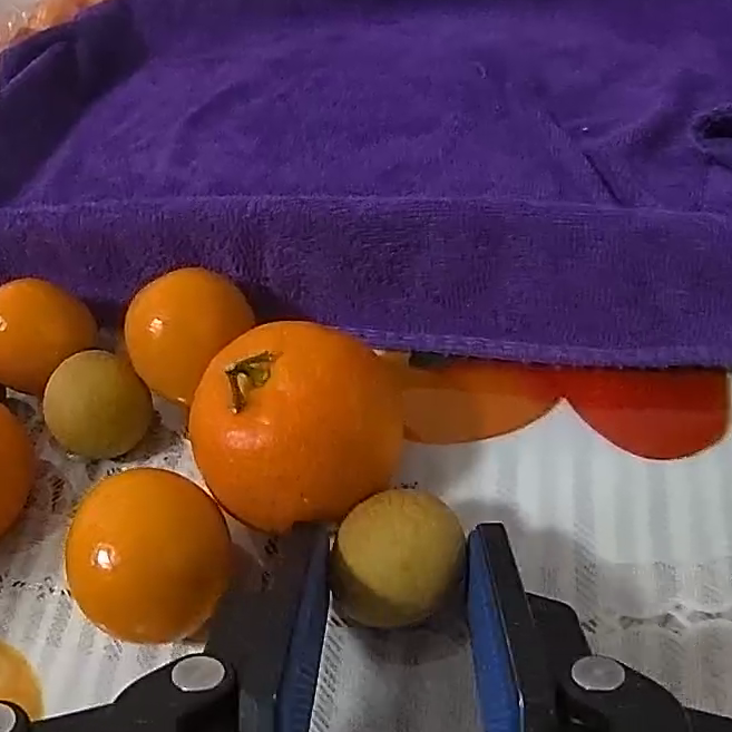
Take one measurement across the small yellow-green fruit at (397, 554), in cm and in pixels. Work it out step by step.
Actual size ≈ 2.5 cm
Edge pixels: (385, 628), (408, 490)
Size in the image = √((408 - 385)² + (628 - 490)²) = 140 px
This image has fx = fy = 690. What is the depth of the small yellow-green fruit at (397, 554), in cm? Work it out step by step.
Depth = focal length × actual size / size in the image = 690 × 2.5 / 140 = 12.3 cm
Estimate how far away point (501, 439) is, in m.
0.15
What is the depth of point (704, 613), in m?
0.11
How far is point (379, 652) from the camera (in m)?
0.12
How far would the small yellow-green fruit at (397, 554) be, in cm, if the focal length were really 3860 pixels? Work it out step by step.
Depth = focal length × actual size / size in the image = 3860 × 2.5 / 140 = 68.9 cm
